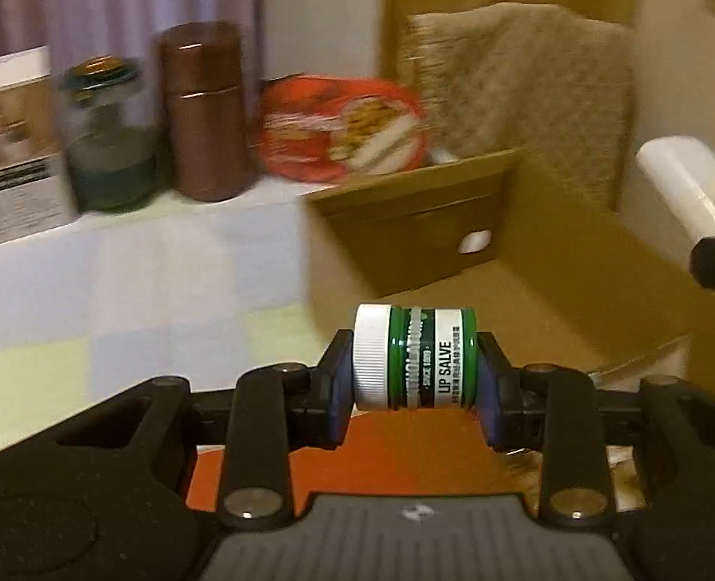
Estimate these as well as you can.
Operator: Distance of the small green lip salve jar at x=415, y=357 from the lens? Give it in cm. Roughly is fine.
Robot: That's 14 cm.
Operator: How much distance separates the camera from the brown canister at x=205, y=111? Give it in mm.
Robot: The camera is 581 mm from the brown canister at x=205, y=111.
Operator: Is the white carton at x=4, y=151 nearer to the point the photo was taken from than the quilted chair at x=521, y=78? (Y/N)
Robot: Y
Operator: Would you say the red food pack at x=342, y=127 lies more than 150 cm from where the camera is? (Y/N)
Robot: N
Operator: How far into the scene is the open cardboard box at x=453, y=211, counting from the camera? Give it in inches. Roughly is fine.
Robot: 20 in from the camera.
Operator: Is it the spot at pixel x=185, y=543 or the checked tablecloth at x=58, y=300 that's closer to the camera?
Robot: I'd say the spot at pixel x=185, y=543.
